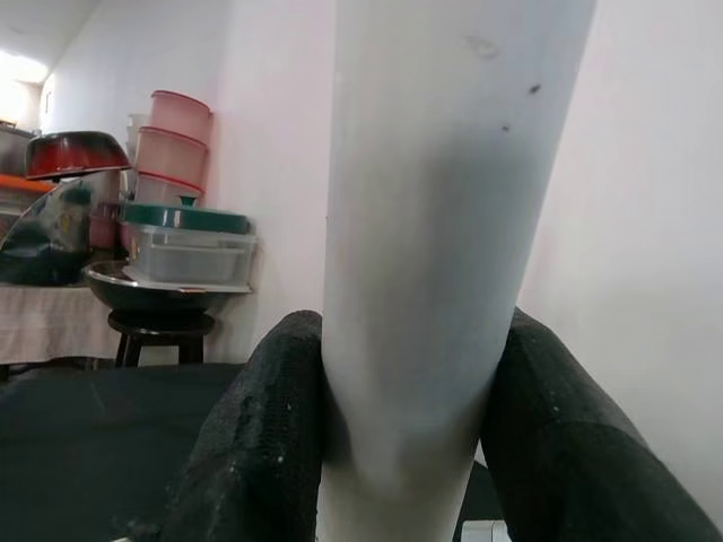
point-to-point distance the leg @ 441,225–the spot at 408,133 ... 12 mm
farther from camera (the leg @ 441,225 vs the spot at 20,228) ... the spot at 20,228
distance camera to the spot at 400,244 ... 59 mm
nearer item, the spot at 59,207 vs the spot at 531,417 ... the spot at 531,417
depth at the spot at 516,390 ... 70 mm
